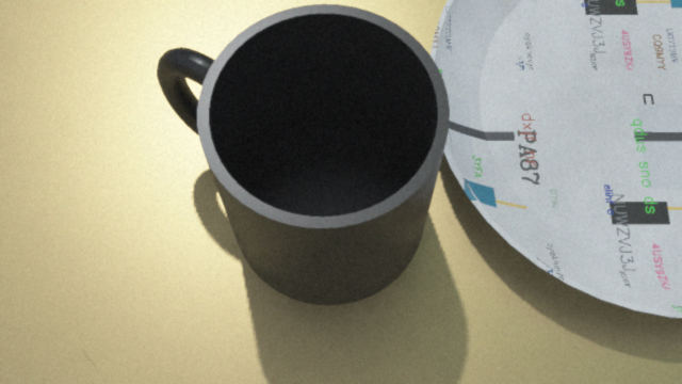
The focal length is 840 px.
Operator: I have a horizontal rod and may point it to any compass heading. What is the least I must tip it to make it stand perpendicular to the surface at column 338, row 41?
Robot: About 0 deg.
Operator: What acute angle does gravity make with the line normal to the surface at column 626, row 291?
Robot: About 39 deg.
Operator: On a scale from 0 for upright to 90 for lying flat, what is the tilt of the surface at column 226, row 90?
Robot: About 0 deg.
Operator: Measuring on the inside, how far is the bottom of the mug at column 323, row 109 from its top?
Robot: About 3.2 in.
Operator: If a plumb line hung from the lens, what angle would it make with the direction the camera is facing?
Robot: About 23 deg.
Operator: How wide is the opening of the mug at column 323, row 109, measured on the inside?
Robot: About 2.8 in.
